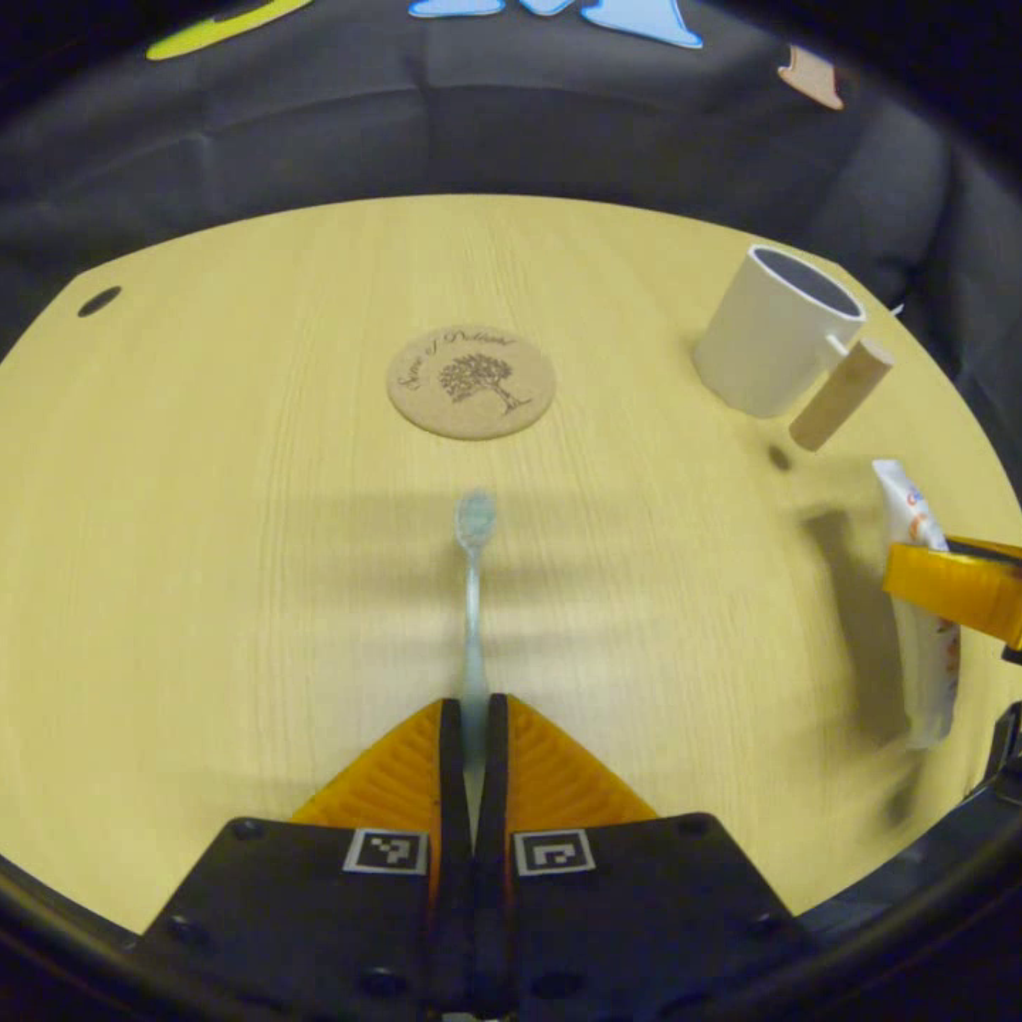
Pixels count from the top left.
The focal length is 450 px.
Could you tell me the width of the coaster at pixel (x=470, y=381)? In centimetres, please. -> 9.8 cm.
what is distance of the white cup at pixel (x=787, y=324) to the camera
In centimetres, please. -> 18.8 cm.
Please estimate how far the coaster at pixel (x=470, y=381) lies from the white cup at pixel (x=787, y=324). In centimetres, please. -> 19.3 cm.
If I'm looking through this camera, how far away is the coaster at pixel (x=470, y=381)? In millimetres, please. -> 253 mm.
